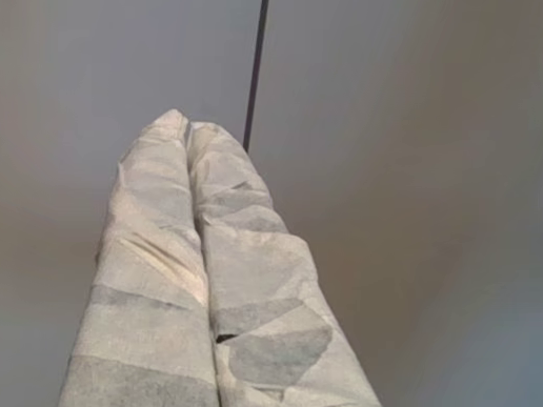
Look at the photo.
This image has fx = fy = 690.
Point (461, 148) has a depth from the camera of 48.8 cm.
The range from the camera to point (438, 117) is 46.6 cm.
The straight-line distance between point (461, 148) and point (273, 2) is 17.5 cm.
The distance between the lens and point (359, 37) is 41.5 cm.
Of point (25, 63) and point (65, 311), the lower depth value goes to point (25, 63).
